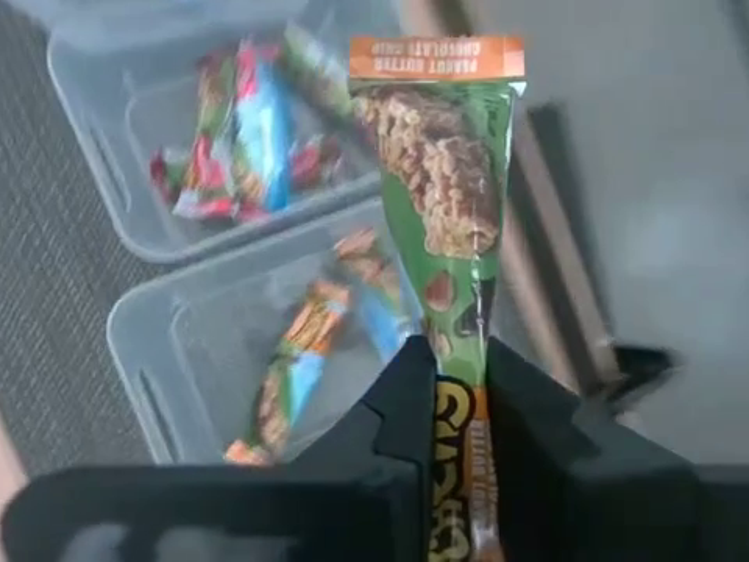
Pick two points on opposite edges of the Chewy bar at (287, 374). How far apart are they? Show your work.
Real size: about 3.4 cm
Edges: (268, 365), (313, 387)
Size in pixels = sqrt((313 - 268)^2 + (387 - 365)^2) = 50 px
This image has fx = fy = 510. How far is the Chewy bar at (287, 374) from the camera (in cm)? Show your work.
Distance from the camera = focal length * real size / size in pixels = 510 * 3.4 / 50 = 34.7 cm
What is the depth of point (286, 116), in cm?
33.5
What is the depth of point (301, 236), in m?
0.35
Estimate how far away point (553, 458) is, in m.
0.06
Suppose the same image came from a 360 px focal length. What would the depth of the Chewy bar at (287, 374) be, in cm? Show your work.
Distance from the camera = focal length * real size / size in pixels = 360 * 3.4 / 50 = 24.5 cm
